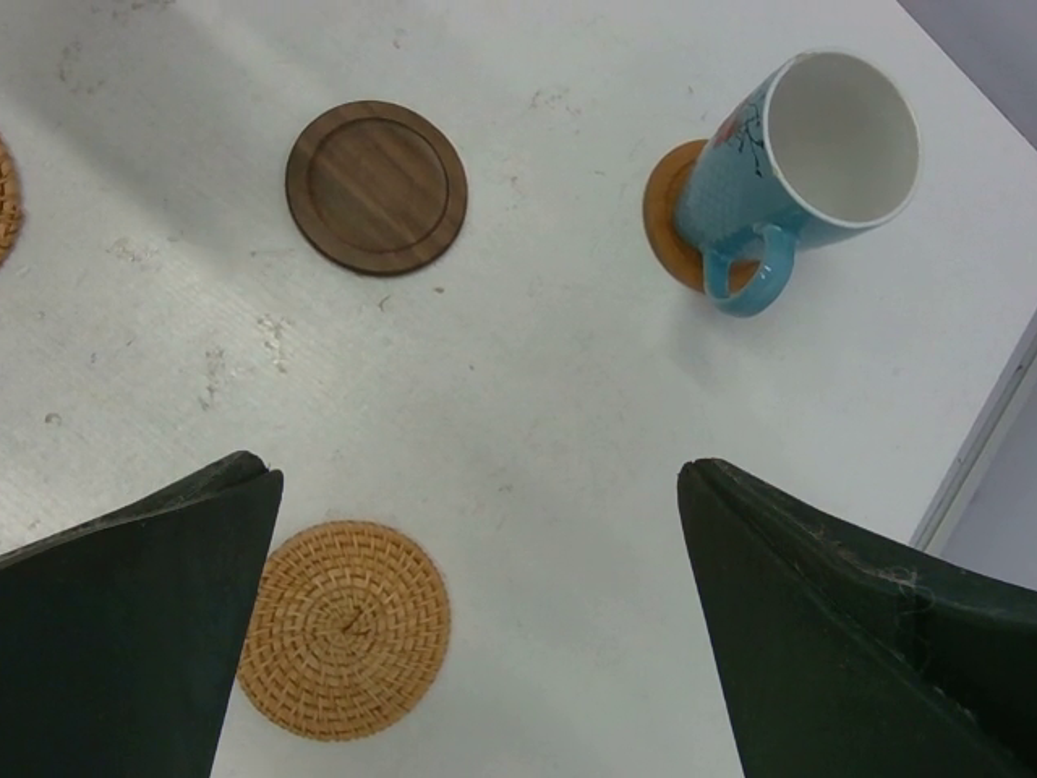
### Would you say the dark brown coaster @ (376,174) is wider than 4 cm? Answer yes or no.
Yes

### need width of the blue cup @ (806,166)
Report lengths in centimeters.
7.3 cm

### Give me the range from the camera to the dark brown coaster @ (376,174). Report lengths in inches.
13.8 in

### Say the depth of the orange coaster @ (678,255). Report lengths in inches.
15.5 in

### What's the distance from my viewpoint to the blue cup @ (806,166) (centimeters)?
35.6 cm

